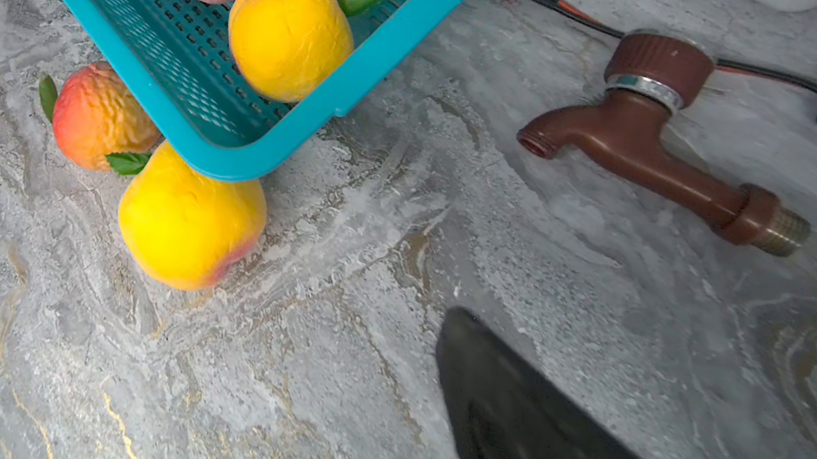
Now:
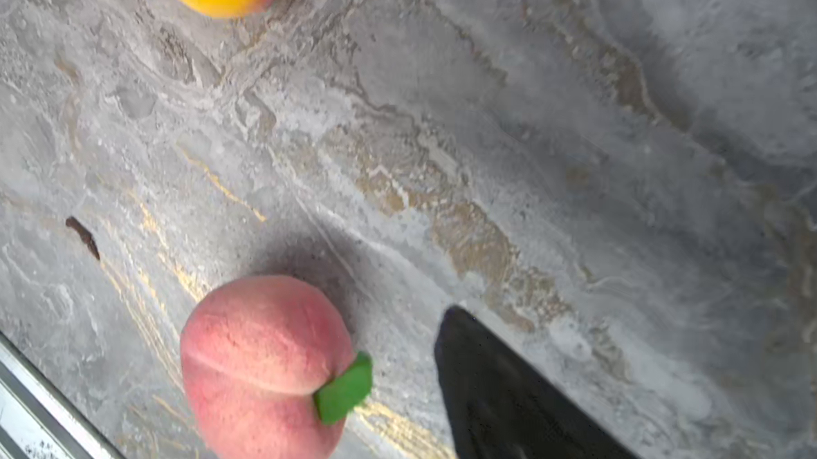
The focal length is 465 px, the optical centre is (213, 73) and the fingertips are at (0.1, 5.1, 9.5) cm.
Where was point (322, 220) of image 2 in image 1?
out of view
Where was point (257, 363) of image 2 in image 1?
out of view
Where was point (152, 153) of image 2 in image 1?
[74, 389]
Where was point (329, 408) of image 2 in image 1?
out of view
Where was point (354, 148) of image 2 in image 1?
out of view
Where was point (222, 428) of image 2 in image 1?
out of view
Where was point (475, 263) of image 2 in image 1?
out of view
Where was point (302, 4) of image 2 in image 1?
[250, 281]
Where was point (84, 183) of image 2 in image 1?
out of view
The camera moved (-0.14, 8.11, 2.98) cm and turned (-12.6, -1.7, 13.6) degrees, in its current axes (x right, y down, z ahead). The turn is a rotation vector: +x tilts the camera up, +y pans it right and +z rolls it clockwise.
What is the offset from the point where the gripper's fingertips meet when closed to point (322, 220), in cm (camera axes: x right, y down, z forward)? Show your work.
Same point in image 1: out of view, so can't triangulate
Depth ≈ 24.4 cm
Right of the camera ≈ 5.7 cm
Down from the camera ≈ 7.2 cm
Offset = (right, down, depth) − fingertips = (5.7, 7.2, 24.4) − (0.1, 5.1, 9.5) = (5.6, 2.1, 14.9) cm
Would closing now pinch that exact spot? no
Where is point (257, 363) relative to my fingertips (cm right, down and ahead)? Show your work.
Same point in image 1: out of view, so can't triangulate
Depth ≈ 18.2 cm
Right of the camera ≈ 1.7 cm
Down from the camera ≈ 10.6 cm
Offset = (right, down, depth) − fingertips = (1.7, 10.6, 18.2) − (0.1, 5.1, 9.5) = (1.6, 5.5, 8.7) cm
Would closing now pinch that exact spot? no
